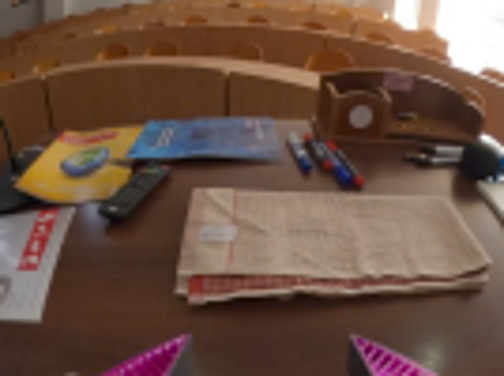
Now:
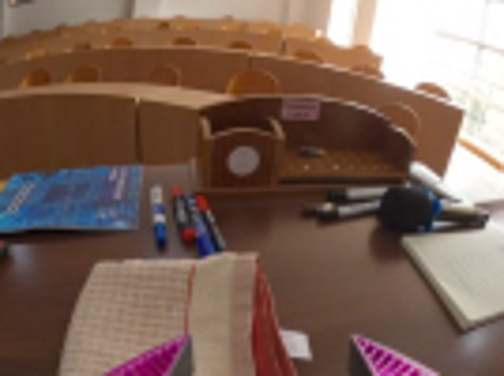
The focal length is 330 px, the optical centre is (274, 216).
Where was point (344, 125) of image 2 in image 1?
[430, 98]
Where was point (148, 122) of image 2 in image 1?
[237, 92]
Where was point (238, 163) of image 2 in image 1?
[357, 118]
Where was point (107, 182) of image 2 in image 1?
[245, 128]
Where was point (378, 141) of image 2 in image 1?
[455, 112]
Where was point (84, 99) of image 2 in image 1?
[172, 70]
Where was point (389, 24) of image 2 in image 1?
[453, 9]
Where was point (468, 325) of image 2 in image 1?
out of view
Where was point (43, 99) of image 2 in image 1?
[127, 70]
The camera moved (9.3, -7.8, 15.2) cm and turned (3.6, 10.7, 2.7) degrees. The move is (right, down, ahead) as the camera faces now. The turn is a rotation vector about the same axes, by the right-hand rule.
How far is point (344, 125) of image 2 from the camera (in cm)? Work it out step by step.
Match in image 1: (430, 98)
Lens distortion: too large to triangulate
Depth by eye ≈ 63.4 cm
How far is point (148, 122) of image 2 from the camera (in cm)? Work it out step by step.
Match in image 1: (237, 92)
Lens distortion: too large to triangulate
Depth by eye ≈ 162.3 cm
